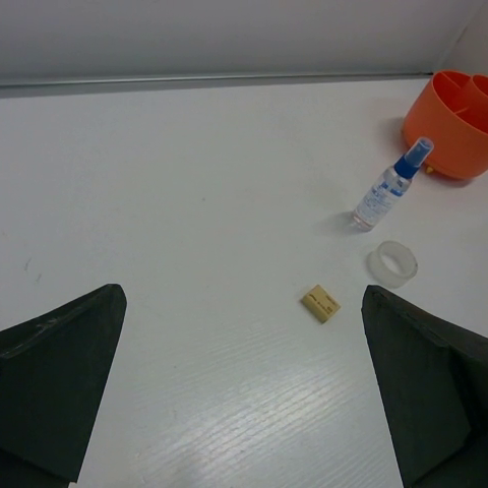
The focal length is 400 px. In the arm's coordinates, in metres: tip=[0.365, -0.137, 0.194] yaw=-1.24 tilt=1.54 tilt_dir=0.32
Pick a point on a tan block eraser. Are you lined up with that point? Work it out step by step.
Tan block eraser: pixel (320, 304)
Spot straight below the gripper: (179, 421)
Offset right in the image ≈ 0.120 m
Offset up in the image ≈ 0.112 m
Image right, in the arm's axes = (cos(yaw), sin(yaw)) = (cos(-1.24), sin(-1.24)) = (0.325, -0.946)
Image up, in the arm's axes = (-sin(yaw), cos(yaw)) = (0.946, 0.325)
Move = offset right × image right + offset up × image up = 0.120 × (0.325, -0.946) + 0.112 × (0.946, 0.325) = (0.145, -0.077) m
Target = tip + move = (0.365, -0.137) + (0.145, -0.077) = (0.510, -0.214) m
Distance to move = √(0.145² + (-0.077)²) = 0.164 m
Lined up (within 0.02 m)? 0.164 ≥ 0.02, so no
